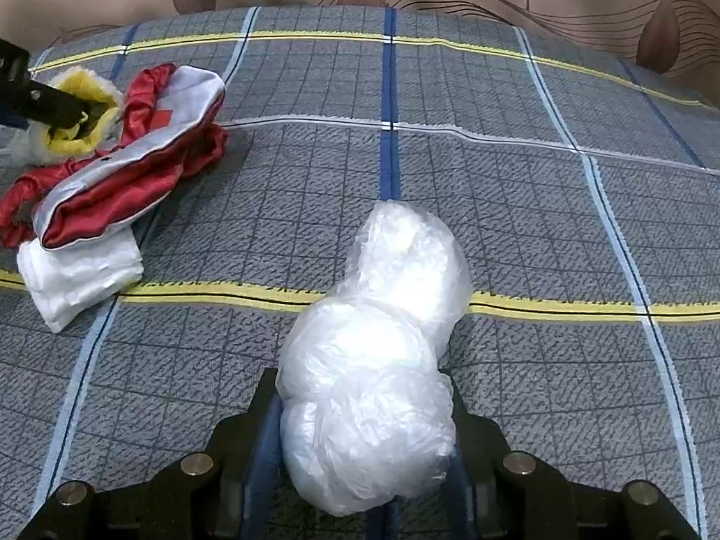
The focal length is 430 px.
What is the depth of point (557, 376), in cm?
12.5
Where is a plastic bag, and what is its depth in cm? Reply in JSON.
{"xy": [367, 428], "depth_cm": 8.4}
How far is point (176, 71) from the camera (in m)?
0.181
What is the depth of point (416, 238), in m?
0.110
